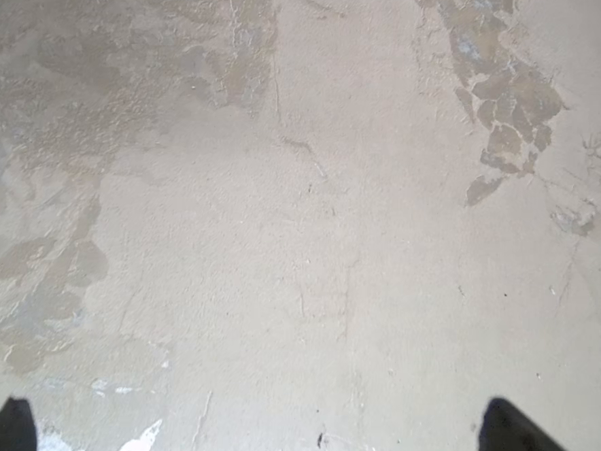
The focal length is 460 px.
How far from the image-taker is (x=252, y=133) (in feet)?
0.786

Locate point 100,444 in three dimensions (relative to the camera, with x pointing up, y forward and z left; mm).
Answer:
(-90, 210, 90)

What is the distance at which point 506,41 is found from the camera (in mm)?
321

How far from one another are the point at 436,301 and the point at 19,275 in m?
0.227

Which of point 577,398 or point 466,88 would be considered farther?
point 577,398

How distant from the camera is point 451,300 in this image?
0.974 feet

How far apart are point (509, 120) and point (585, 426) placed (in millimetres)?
199

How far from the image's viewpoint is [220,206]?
0.233 m

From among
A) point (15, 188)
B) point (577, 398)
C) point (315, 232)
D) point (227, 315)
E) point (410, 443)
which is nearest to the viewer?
point (15, 188)

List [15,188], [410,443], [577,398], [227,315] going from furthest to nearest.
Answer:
[577,398] → [410,443] → [227,315] → [15,188]

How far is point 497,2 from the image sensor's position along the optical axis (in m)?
0.318

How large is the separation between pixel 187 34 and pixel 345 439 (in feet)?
0.716

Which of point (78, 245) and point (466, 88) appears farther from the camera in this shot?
point (466, 88)

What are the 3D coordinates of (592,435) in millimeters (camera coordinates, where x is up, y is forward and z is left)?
(-128, 347, -194)

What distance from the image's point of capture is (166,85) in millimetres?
219

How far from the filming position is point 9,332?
0.631ft

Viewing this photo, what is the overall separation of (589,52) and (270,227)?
0.292 m

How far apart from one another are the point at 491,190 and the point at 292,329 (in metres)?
0.162

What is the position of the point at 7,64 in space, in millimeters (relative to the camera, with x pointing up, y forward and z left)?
(68, 188, 133)

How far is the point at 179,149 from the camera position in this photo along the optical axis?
0.223 m

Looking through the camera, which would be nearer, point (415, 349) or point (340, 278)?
point (340, 278)

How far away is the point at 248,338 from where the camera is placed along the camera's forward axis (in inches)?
9.44

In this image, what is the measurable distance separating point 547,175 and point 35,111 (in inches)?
12.84
